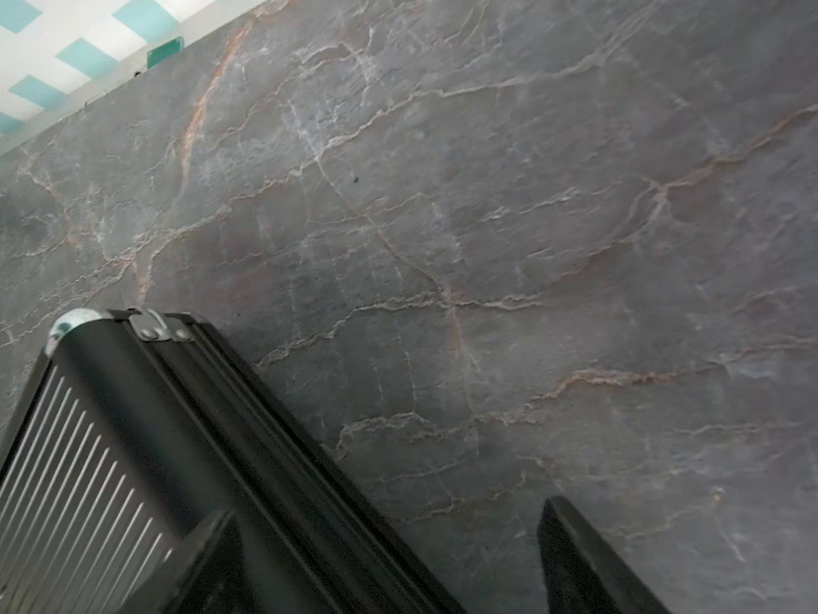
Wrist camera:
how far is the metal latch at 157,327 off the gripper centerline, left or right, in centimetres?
The horizontal offset in the image from the tool tip to the metal latch at 157,327 is 7.8 cm to the left.
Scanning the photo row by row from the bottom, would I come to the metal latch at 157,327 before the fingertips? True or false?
False.
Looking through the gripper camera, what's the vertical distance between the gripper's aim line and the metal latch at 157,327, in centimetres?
For the arm to point straight at the metal latch at 157,327, its up/down shift in the gripper's own frame is 2.0 cm up.
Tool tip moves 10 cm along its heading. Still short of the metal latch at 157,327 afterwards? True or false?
false
